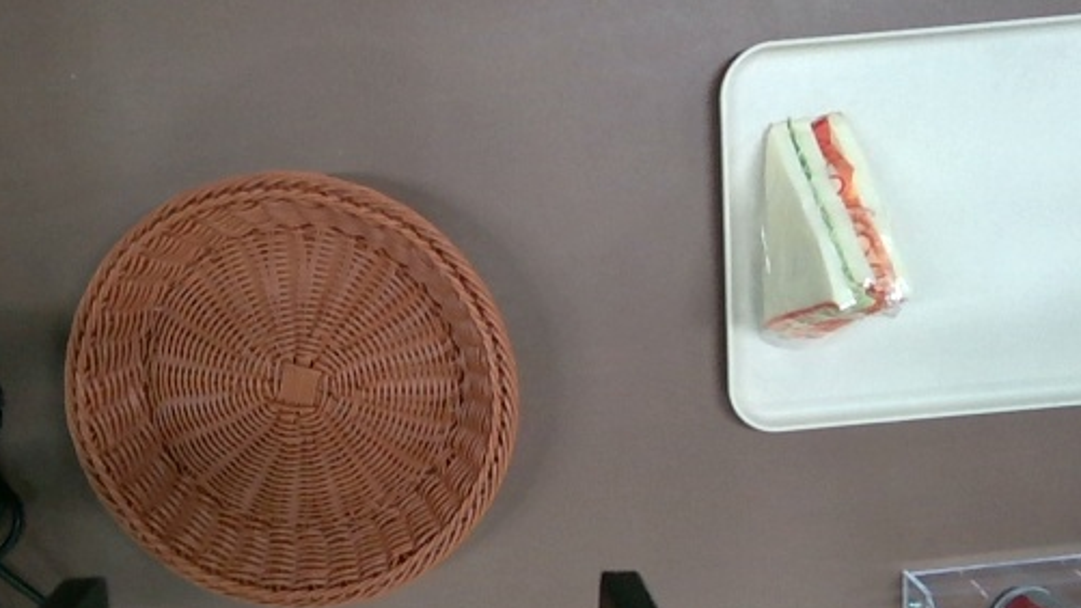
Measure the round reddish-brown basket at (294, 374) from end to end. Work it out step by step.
Real span: about 28.7 cm
Edges: (67, 390), (516, 390)
Span in the image = 516 - 67 = 449 px
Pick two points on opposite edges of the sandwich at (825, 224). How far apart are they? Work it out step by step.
Real span: about 8.1 cm
Edges: (762, 235), (884, 215)
Span in the image = sqrt((884 - 762)^2 + (235 - 215)^2) = 124 px
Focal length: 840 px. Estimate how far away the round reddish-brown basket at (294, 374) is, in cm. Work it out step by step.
Depth = focal length * real span / span in the image = 840 * 28.7 / 449 = 53.7 cm
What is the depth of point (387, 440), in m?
0.589
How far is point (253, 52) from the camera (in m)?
0.548
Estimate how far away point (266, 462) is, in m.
0.591
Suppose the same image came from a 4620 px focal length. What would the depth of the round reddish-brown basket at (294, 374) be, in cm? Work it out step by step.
Depth = focal length * real span / span in the image = 4620 * 28.7 / 449 = 295.3 cm
